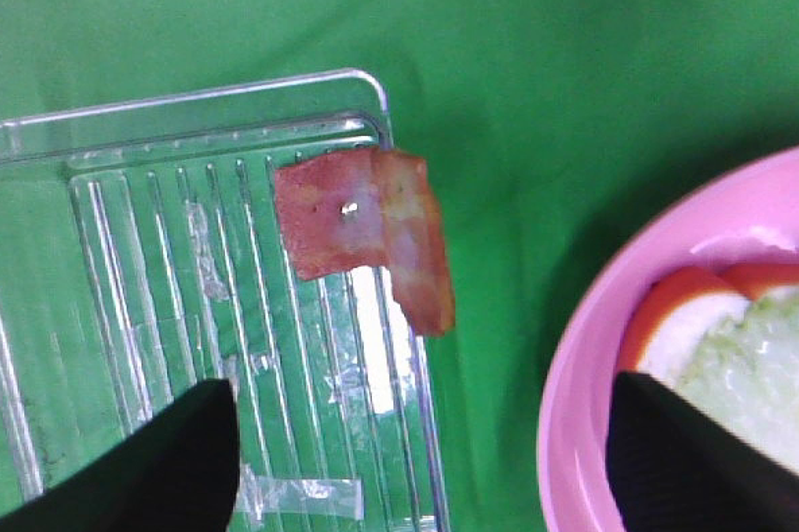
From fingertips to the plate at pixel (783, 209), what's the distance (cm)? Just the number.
15.8
